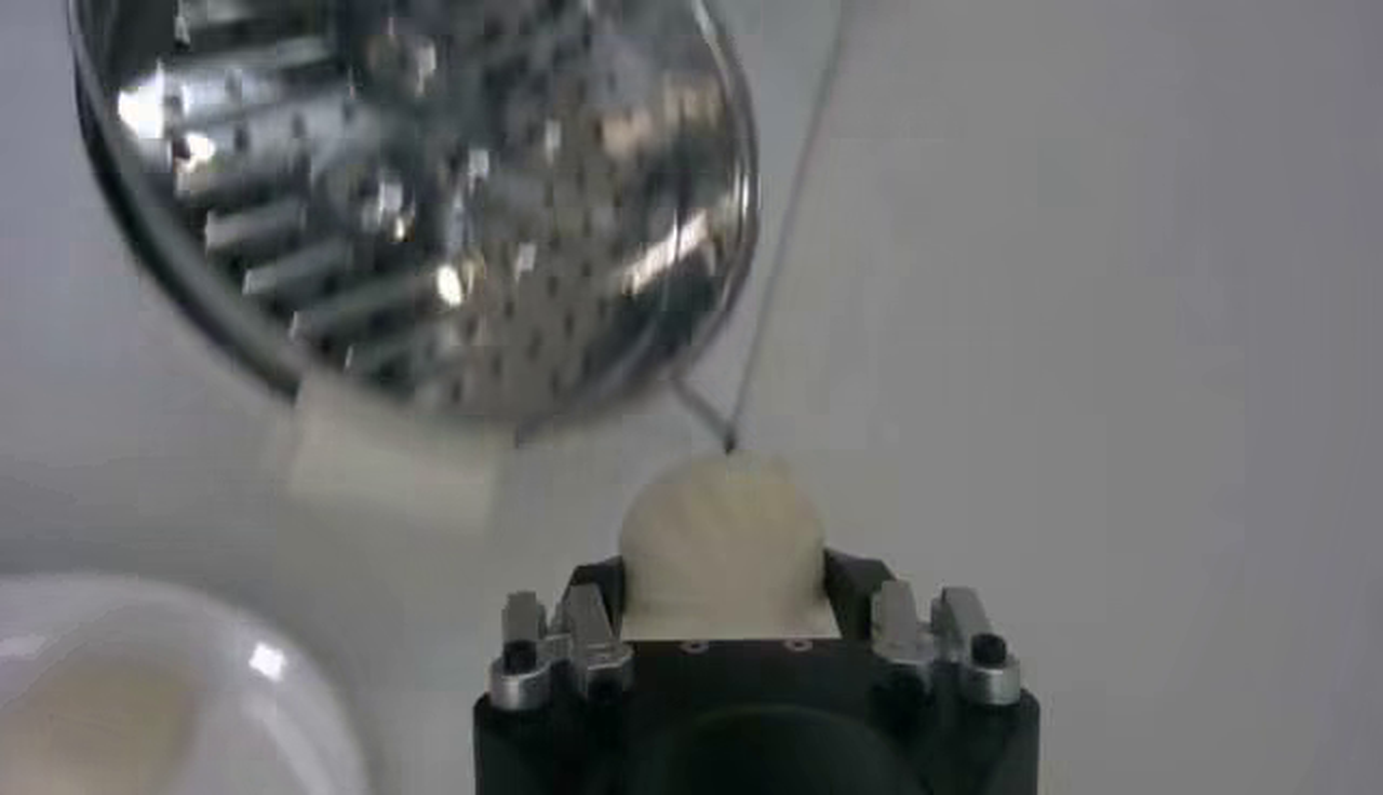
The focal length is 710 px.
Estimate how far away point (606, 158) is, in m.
0.421
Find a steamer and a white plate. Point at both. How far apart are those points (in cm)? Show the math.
Steamer: pixel (413, 197), depth ≈ 35.0 cm
White plate: pixel (260, 672), depth ≈ 40.1 cm
Gap in the image plane ≈ 27.6 cm
Depth gap = 40.1 - 35.0 = 5.1 cm
Distance = √(gap in the image plane² + depth gap²) = √(27.6² + 5.1²) = 28.1 cm
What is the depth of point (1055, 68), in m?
0.567
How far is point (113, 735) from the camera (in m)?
0.366
